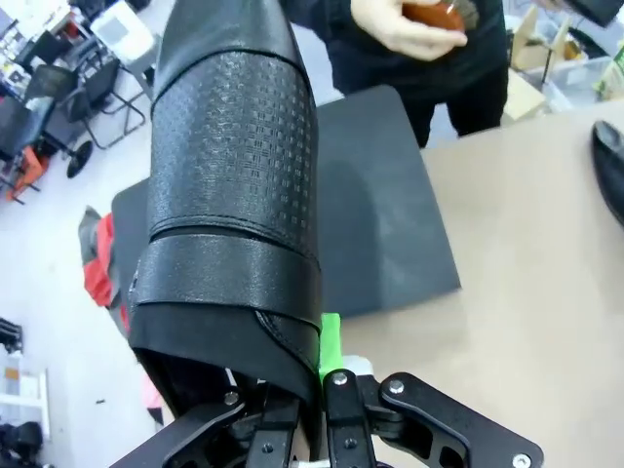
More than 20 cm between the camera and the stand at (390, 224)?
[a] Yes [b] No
a
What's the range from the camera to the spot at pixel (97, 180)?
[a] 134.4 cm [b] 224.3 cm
b
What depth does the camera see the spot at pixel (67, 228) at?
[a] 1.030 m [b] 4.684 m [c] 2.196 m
c
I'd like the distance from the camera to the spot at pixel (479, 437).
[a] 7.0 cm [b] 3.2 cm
a
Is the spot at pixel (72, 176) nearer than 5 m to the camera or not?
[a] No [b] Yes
b
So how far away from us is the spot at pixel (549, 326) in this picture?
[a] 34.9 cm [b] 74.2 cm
a
